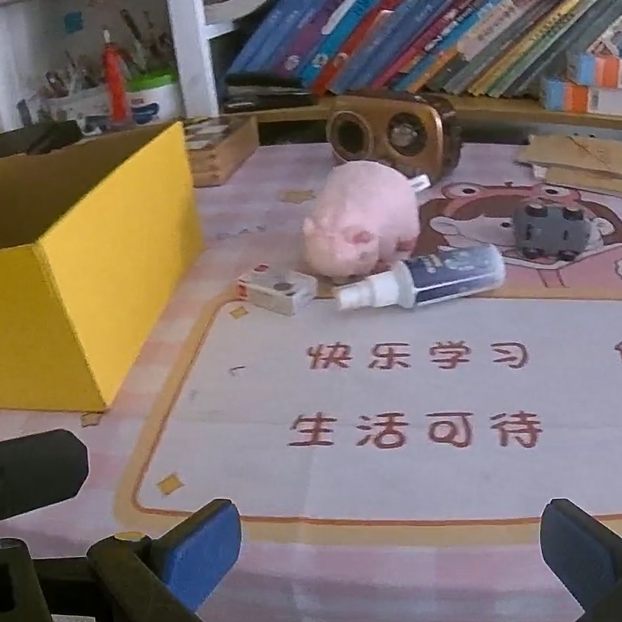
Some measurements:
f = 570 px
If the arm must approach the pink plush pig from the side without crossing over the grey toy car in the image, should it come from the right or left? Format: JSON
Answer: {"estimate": "left"}
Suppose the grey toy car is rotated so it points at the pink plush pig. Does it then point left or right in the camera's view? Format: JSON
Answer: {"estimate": "left"}
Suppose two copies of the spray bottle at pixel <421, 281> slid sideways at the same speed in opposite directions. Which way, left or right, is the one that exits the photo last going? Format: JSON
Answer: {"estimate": "left"}
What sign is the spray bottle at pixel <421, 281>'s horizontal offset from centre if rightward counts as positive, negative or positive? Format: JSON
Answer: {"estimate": "positive"}
